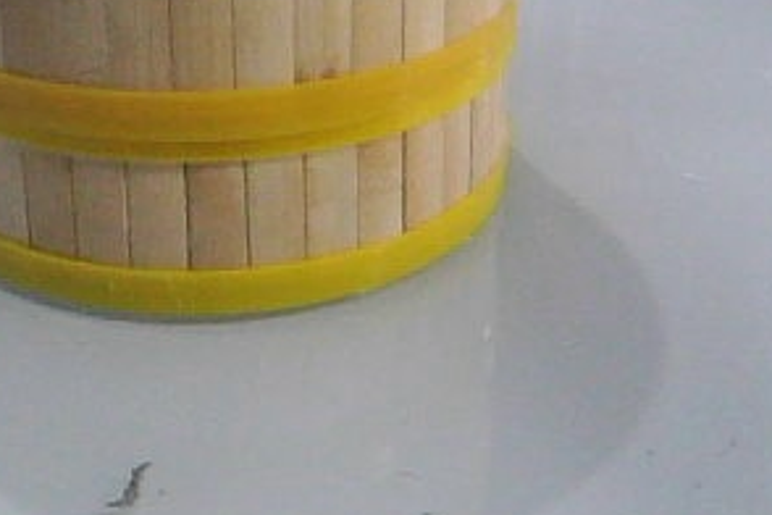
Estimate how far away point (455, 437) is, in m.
0.36
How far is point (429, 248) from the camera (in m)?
0.42
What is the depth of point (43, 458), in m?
0.35
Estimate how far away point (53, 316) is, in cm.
40.8
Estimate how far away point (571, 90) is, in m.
0.56
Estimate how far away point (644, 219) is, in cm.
46.0
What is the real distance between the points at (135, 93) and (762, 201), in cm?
24.3
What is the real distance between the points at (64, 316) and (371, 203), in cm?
10.3
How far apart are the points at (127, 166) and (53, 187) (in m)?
0.03
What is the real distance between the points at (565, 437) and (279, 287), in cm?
9.6
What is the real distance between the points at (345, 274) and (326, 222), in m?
0.02
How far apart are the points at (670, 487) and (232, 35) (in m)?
0.17
